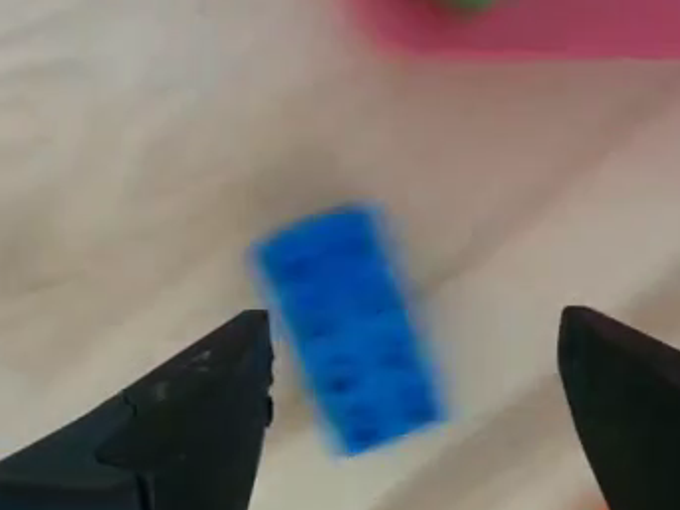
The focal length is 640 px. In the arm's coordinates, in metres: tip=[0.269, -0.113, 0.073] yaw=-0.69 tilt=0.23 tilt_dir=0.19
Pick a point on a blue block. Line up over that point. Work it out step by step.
Blue block: at (351, 332)
Going straight down, the gripper lands at: (355, 261)
Offset right in the picture ≈ 0.000 m
Offset up in the picture ≈ -0.020 m
Picture right, in the arm's axes = (cos(yaw), sin(yaw)) = (cos(-0.69), sin(-0.69)) = (0.771, -0.637)
Picture up, in the arm's axes = (-sin(yaw), cos(yaw)) = (0.637, 0.771)
Move = offset right × picture right + offset up × picture up = 0.000 × (0.771, -0.637) + (-0.020) × (0.637, 0.771) = (-0.013, -0.015) m
Goal = tip + move = (0.269, -0.113) + (-0.013, -0.015) = (0.256, -0.128) m
Length of the move = √((-0.013)² + (-0.015)²) = 0.01985 m
Lined up before moving (within 0.02 m)? 0.01985 < 0.02, so yes
